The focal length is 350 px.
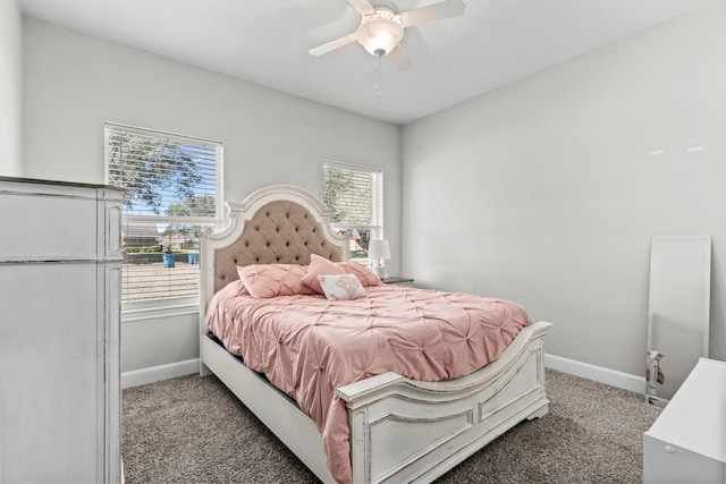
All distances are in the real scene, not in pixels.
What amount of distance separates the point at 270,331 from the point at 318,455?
26.6 inches

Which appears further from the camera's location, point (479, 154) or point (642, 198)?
point (479, 154)

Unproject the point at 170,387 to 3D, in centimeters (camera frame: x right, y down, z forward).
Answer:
(-151, 114, 277)

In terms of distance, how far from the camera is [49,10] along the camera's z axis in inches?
93.4

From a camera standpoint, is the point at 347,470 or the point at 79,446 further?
the point at 347,470

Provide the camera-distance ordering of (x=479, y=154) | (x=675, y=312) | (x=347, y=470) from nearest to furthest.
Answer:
(x=347, y=470) → (x=675, y=312) → (x=479, y=154)

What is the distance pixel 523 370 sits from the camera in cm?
216

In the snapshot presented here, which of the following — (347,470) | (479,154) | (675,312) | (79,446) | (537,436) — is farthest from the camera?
(479,154)

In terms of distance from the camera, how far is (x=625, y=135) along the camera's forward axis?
2.73 metres

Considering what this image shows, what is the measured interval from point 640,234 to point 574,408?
54.6 inches

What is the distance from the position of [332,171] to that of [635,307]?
122 inches

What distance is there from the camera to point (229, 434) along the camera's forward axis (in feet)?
6.82

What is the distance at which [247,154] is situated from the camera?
3.39 metres

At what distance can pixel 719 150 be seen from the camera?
2307 millimetres

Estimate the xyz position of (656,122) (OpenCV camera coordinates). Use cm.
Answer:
(215, -87, 258)

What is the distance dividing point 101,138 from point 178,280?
1250 mm

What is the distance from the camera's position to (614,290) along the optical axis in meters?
2.81

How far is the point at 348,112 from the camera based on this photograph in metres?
4.15

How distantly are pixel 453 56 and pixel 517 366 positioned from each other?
2.46m

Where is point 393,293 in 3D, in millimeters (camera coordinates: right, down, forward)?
(241, 410, 2826)

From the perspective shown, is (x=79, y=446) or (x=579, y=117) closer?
(x=79, y=446)

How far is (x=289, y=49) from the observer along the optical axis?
2.84 m

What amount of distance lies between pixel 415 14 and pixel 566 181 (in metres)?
2.00
